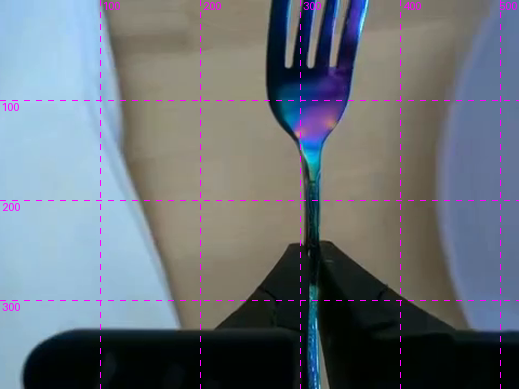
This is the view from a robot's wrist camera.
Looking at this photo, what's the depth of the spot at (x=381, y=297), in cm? Around 6.8 centimetres.
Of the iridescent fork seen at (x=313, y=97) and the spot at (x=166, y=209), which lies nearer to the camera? The iridescent fork seen at (x=313, y=97).
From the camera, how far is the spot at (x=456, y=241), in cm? Around 15.7 centimetres.
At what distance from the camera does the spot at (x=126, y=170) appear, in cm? Around 17.2 centimetres.
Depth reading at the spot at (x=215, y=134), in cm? Around 17.3 centimetres.
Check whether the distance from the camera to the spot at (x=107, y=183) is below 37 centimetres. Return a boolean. True
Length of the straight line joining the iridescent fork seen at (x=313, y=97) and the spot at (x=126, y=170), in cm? Around 11.0 centimetres.
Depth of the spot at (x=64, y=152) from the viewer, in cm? Around 17.0 centimetres.
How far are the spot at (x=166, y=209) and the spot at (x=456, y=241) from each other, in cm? Around 13.7 centimetres.
